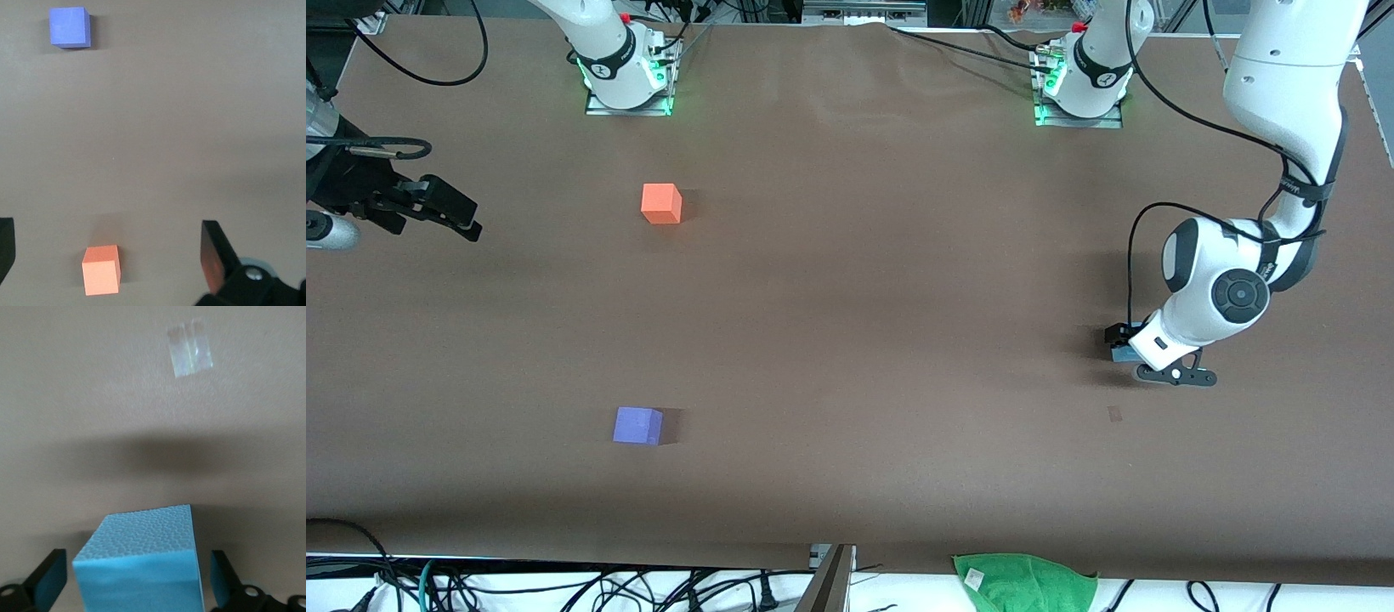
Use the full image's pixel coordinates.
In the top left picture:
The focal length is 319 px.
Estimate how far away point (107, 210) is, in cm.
62.1
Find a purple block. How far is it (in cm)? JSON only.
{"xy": [70, 25], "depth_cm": 53.0}
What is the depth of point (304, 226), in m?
0.615
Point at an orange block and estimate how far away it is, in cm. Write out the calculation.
Pixel: (101, 270)
Opposite edges: (83, 272), (120, 268)
Span in the image = sqrt((120 - 83)**2 + (272 - 268)**2) = 37 px
Physical span ~ 6.8 cm
Distance from the camera = focal length * physical span / span in the image = 319 * 6.8 / 37 = 58.6 cm
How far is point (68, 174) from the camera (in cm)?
61.5
